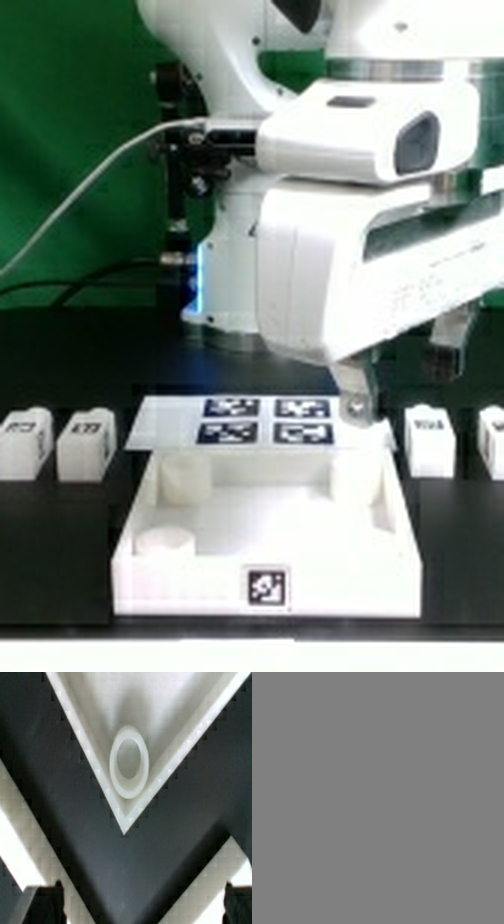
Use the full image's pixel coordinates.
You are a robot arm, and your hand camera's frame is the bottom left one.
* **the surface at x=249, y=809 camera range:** 7.6 in
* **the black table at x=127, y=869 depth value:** 8.0 in
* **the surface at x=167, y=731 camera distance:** 6.9 in
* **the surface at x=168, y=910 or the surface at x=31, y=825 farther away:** the surface at x=168, y=910
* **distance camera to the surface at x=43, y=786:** 7.4 in
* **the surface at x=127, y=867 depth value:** 8.0 in
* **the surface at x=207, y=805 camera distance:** 7.6 in
